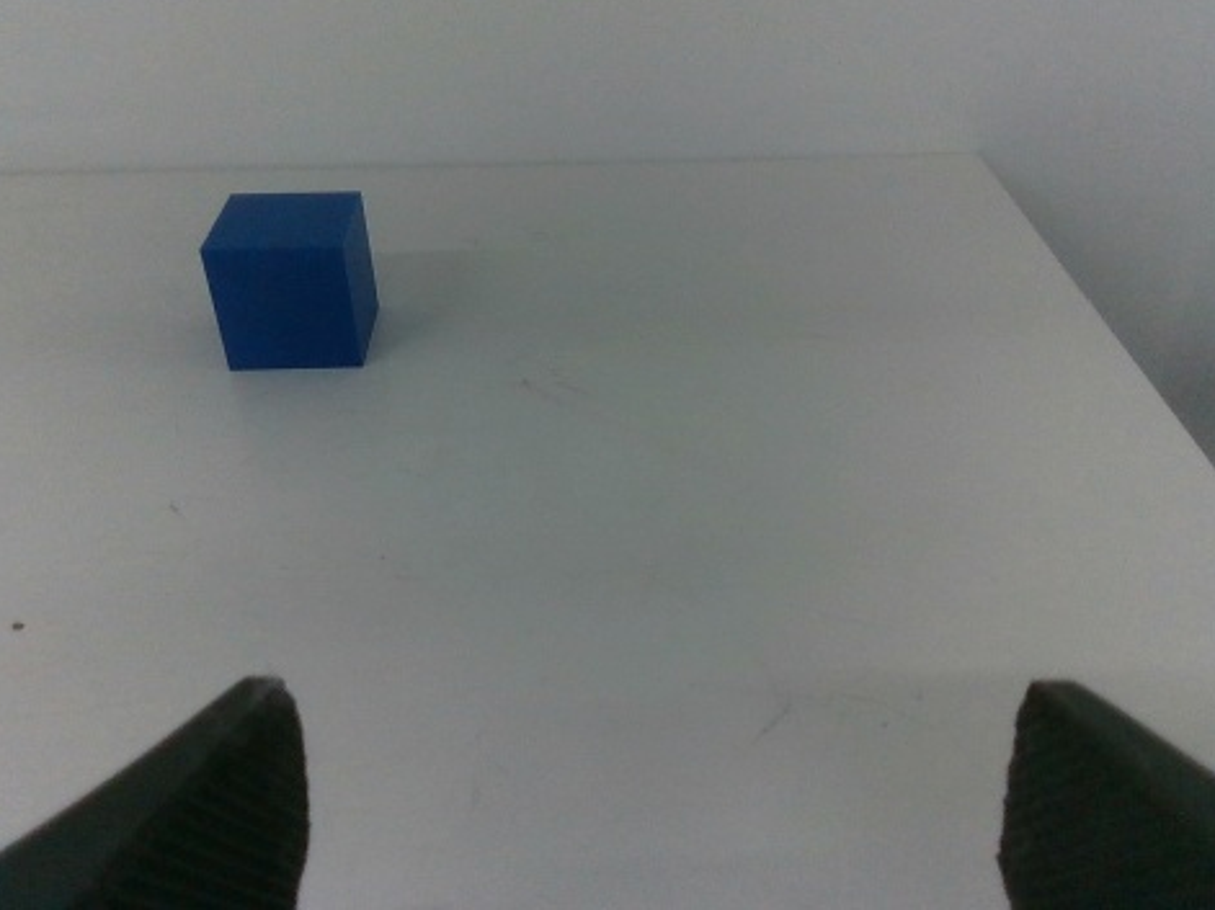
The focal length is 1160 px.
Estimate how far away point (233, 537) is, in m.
0.375
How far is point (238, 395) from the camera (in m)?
0.444
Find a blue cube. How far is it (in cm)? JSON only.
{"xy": [292, 282], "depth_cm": 43.2}
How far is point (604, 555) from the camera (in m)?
0.366
